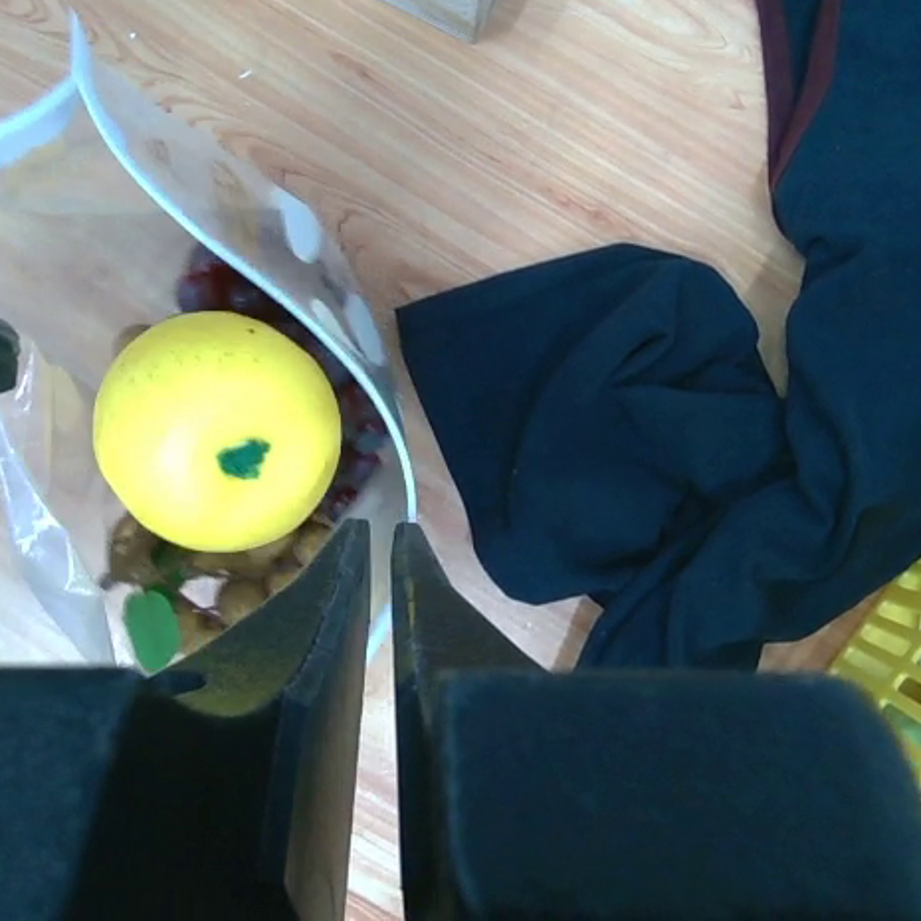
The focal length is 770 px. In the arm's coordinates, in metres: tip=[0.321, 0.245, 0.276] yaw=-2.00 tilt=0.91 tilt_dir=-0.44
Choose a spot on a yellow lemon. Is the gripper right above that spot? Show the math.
Yellow lemon: at (214, 410)
Going straight down, the gripper lands at: (399, 498)
Gap right in the picture: about -0.052 m
Gap up in the picture: about 0.031 m
Picture right, in the arm's axes = (cos(yaw), sin(yaw)) = (cos(-2.00), sin(-2.00)) = (-0.416, -0.909)
Picture up, in the arm's axes = (-sin(yaw), cos(yaw)) = (0.909, -0.416)
Move = gap right * picture right + gap up * picture up = -0.052 * (-0.416, -0.909) + 0.031 * (0.909, -0.416) = (0.050, 0.034) m
Goal = tip + move = (0.321, 0.245) + (0.050, 0.034) = (0.371, 0.279) m
Distance to move = sqrt(0.050^2 + 0.034^2) = 0.060 m
Lined up (within 0.02 m)? 0.060 >= 0.02, so no
